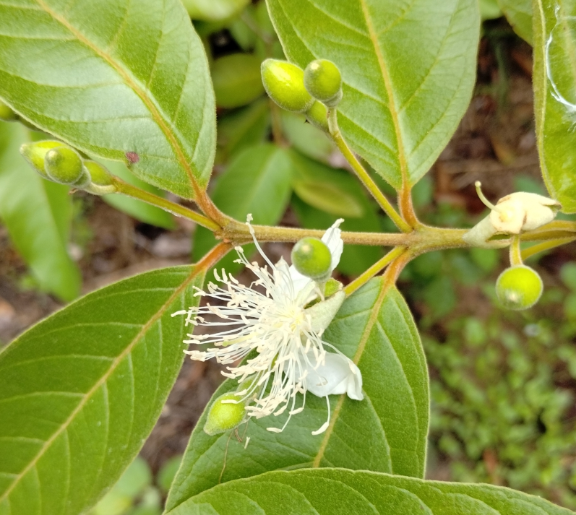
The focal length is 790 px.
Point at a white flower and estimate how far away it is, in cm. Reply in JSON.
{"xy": [276, 336], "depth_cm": 13.9}
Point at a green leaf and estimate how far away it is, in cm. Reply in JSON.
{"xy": [350, 420], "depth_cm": 13.5}
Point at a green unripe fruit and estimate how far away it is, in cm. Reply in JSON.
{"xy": [285, 85], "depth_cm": 12.2}
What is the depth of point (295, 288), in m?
0.138
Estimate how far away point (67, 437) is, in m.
0.138
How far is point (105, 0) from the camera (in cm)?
13.1
